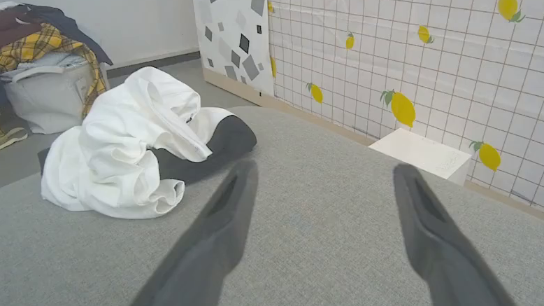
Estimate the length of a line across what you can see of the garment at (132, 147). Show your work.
True span ≈ 16.4 cm
Opposite edges: (93, 209), (175, 79)
Span in the image = √((175 − 93)² + (209 − 79)²) = 154 px
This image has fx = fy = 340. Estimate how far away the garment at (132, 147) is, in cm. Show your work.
Depth = focal length × true span / span in the image = 340 × 16.4 / 154 = 36.2 cm
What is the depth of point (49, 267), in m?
0.27
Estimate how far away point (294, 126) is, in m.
0.51
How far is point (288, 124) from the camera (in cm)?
51.4
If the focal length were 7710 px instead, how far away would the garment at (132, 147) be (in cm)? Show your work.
Depth = focal length × true span / span in the image = 7710 × 16.4 / 154 = 821.1 cm
